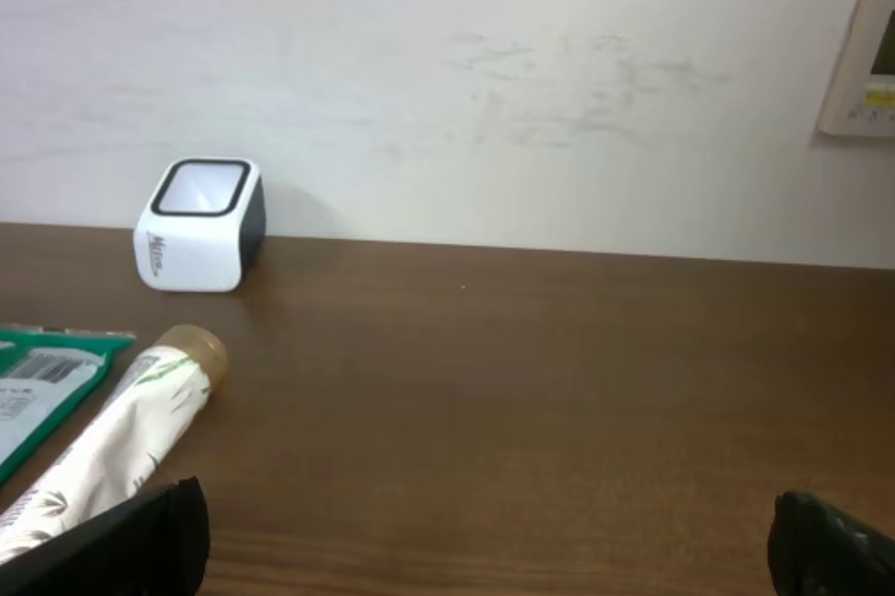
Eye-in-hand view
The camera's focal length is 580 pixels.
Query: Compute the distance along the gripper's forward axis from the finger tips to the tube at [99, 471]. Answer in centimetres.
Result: about 14.7 centimetres
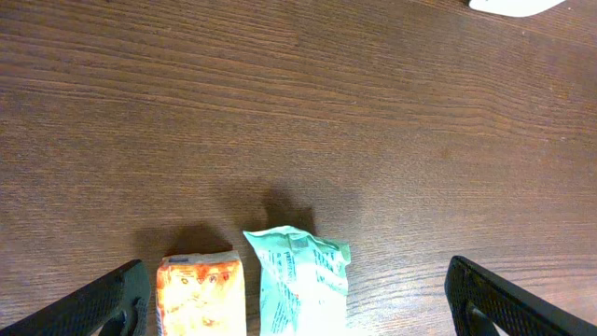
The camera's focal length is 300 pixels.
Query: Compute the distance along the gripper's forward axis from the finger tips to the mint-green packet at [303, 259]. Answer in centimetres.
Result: about 7.7 centimetres
